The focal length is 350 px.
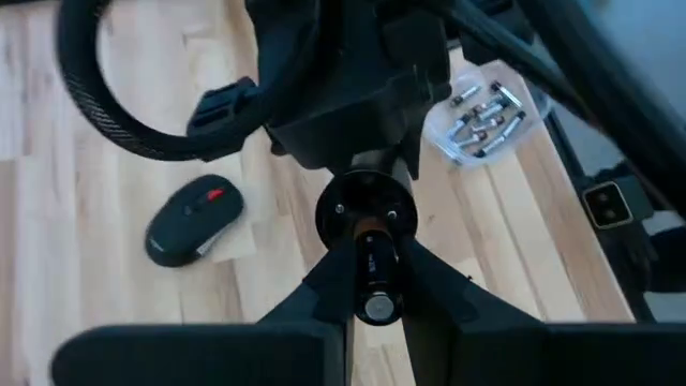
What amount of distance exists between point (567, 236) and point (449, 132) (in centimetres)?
18.4

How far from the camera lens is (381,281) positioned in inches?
3.44

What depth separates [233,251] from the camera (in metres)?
0.373

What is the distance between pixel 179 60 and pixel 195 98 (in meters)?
0.064

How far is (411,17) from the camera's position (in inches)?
5.35

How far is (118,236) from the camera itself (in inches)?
14.51

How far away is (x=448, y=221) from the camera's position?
401 mm

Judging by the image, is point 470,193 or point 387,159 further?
point 470,193

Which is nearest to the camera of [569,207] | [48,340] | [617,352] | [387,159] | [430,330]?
[617,352]

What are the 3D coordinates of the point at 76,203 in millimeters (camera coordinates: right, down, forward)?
(-295, 7, 377)

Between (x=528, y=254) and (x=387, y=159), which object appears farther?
(x=528, y=254)

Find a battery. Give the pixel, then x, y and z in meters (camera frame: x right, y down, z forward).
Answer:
(376, 281), at (0.008, 0.021, 0.087)

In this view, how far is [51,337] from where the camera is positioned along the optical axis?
0.333 meters

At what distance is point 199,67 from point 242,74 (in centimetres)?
5.7

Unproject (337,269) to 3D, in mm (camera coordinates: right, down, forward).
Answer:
(-2, 17, 81)

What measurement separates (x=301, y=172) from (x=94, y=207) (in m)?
0.229

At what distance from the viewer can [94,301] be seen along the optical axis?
346 millimetres

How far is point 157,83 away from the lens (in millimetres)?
433

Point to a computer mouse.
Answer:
(194, 219)
